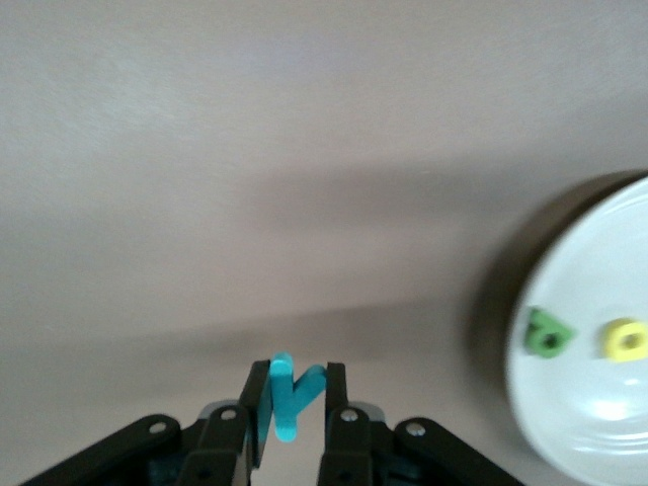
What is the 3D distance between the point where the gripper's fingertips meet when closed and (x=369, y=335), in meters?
0.07

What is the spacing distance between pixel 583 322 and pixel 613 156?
3.75 inches

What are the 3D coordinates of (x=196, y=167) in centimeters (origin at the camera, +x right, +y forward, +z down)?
(-6.7, 20.1, -4.0)

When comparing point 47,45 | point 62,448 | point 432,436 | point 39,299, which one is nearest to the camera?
point 432,436

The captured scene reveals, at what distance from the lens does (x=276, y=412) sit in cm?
14.8

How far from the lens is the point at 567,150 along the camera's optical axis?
0.684 ft

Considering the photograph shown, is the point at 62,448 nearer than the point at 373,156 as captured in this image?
No

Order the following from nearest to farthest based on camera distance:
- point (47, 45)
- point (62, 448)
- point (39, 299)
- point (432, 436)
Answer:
1. point (432, 436)
2. point (47, 45)
3. point (39, 299)
4. point (62, 448)

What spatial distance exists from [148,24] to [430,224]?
17.2 cm

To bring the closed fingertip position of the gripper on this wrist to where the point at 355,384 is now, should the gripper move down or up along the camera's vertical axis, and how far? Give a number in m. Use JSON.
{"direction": "down", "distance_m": 0.025}

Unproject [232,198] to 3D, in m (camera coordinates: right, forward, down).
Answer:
(-0.049, 0.206, -0.024)

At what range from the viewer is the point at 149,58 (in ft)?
0.61

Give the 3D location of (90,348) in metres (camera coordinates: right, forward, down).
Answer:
(-0.135, 0.222, 0.060)

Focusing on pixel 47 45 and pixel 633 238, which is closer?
pixel 47 45

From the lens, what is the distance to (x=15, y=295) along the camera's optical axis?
21.2 cm

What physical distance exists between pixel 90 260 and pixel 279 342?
11.3cm

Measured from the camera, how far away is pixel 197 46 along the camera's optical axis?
187 millimetres

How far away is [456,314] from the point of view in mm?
228

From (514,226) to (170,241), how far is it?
0.19m

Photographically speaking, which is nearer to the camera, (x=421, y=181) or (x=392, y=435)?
(x=392, y=435)

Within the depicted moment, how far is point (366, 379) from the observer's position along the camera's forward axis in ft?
0.77

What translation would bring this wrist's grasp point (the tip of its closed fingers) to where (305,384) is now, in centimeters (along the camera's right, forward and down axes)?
(0.3, -1.8, -0.8)

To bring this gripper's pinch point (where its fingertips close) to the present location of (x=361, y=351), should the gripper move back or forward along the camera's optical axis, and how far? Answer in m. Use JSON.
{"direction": "forward", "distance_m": 0.068}

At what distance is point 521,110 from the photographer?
20.3 cm

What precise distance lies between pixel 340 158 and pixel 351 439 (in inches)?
5.44

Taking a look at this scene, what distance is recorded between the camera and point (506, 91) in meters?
0.20

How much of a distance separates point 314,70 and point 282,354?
13.6 centimetres
